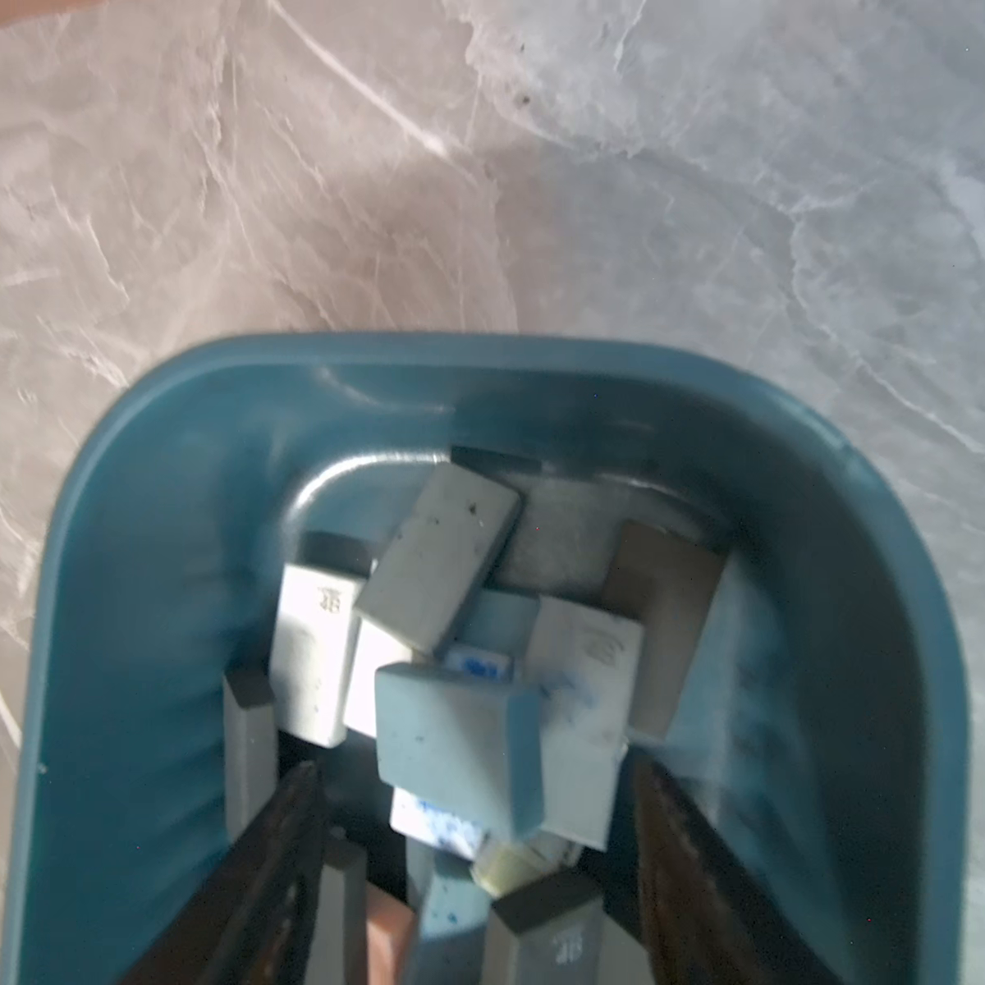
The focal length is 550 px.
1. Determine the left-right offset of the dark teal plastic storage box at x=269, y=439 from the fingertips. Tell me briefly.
Approximately 2.2 inches left.
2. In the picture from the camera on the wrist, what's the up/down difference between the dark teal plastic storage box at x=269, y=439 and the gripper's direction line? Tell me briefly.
1.3 inches up relative to the gripper axis.
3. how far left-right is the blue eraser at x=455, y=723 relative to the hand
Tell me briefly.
Best guess: 0.2 inches left.
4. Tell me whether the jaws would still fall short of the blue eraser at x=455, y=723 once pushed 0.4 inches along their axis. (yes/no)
yes
